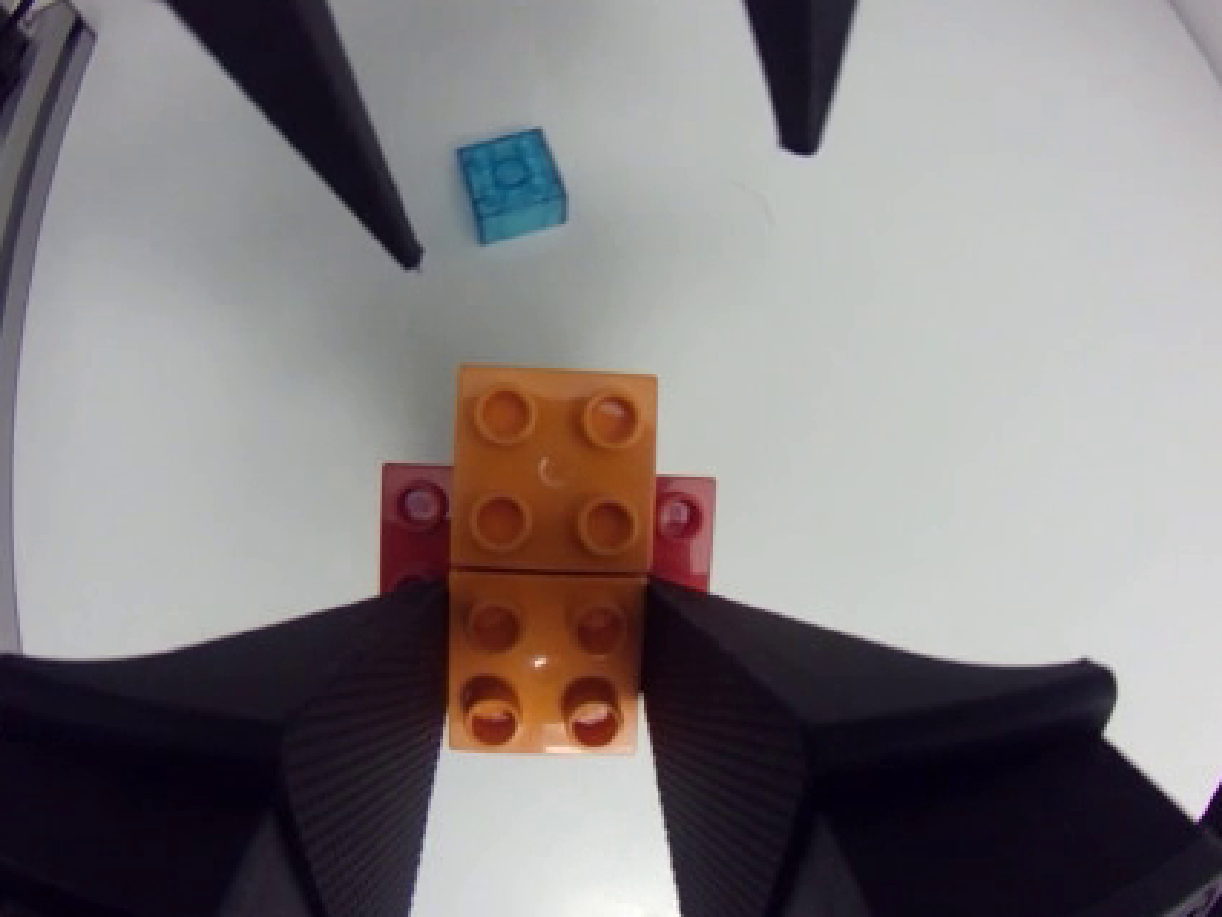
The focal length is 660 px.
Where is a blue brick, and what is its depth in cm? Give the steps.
Pixel: (513, 191)
Edge pixels: (469, 197), (558, 174)
Apparent size = √((558 − 469)² + (197 − 174)²) = 92 px
Physical size ≈ 3.1 cm
Depth = focal length × physical size ÷ apparent size = 660 × 3.1 ÷ 92 = 22.2 cm
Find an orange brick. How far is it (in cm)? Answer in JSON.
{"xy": [544, 630], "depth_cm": 10.2}
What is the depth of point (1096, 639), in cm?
19.8
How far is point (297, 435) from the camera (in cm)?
21.0
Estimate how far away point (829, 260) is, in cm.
22.7
